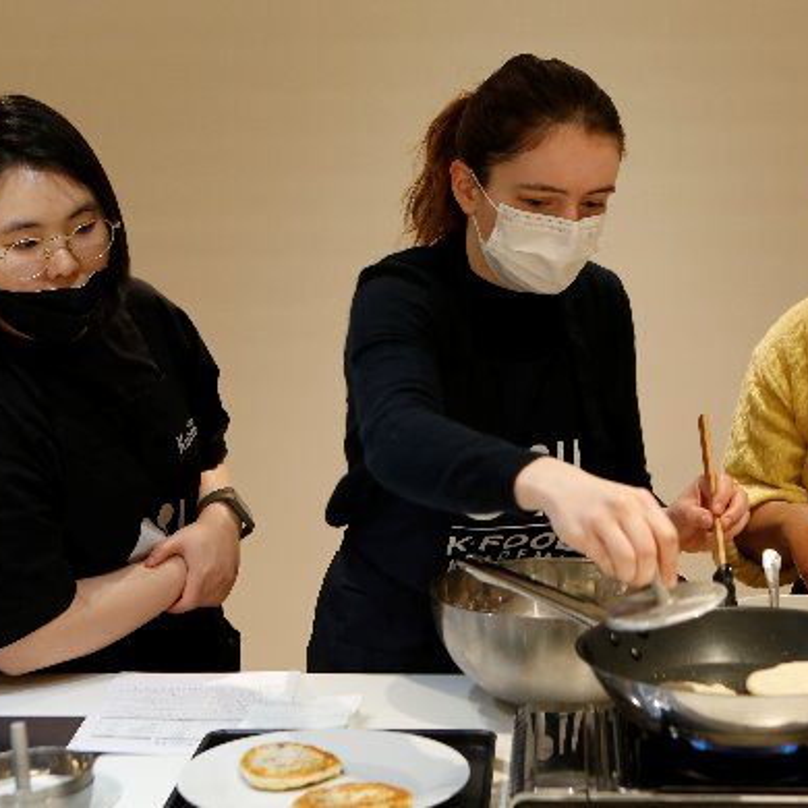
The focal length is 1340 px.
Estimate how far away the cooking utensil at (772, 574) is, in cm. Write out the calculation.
Edge pixels: (771, 548), (771, 607)
Physical span ≈ 7.1 cm
Span in pixels = 607 − 548 = 59 px
Distance from the camera = focal length × physical span / span in pixels = 1340 × 7.1 / 59 = 161.3 cm
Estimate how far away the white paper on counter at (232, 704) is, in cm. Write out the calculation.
Edge pixels: (86, 716), (356, 712)
Physical span ≈ 33.9 cm
Span in pixels = √((356 − 86)² + (716 − 712)²) = 270 px
Distance from the camera = focal length × physical span / span in pixels = 1340 × 33.9 / 270 = 168.2 cm
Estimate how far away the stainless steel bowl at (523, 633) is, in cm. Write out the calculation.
Edge pixels: (435, 586), (612, 586)
Physical span ≈ 20.1 cm
Span in pixels = 612 − 435 = 177 px
Distance from the camera = focal length × physical span / span in pixels = 1340 × 20.1 / 177 = 152.2 cm
